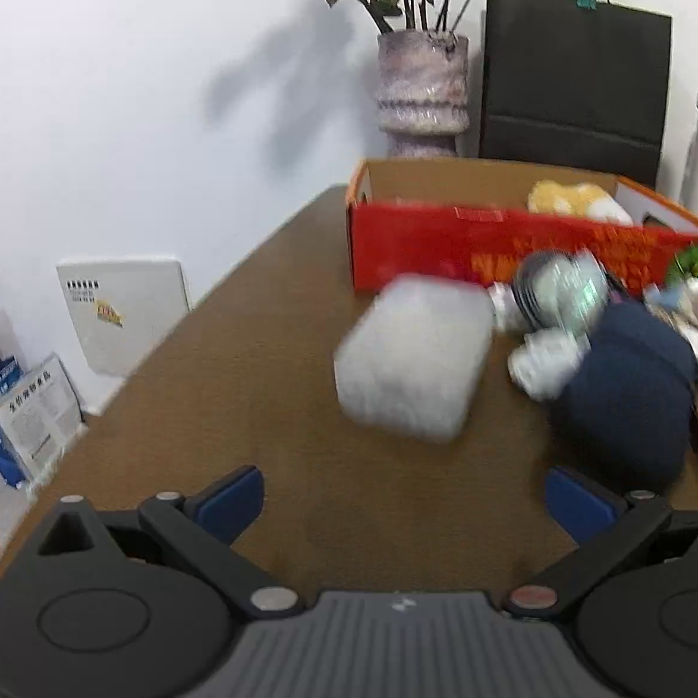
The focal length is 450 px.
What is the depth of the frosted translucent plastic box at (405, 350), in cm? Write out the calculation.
Actual size ≈ 6.6 cm
Edges: (345, 336), (481, 369)
Apparent size = √((481 − 345)² + (369 − 336)²) = 140 px
Depth = focal length × actual size ÷ apparent size = 450 × 6.6 ÷ 140 = 21.2 cm
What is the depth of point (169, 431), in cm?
20.3
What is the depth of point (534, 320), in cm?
26.1
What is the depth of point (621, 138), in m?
0.495
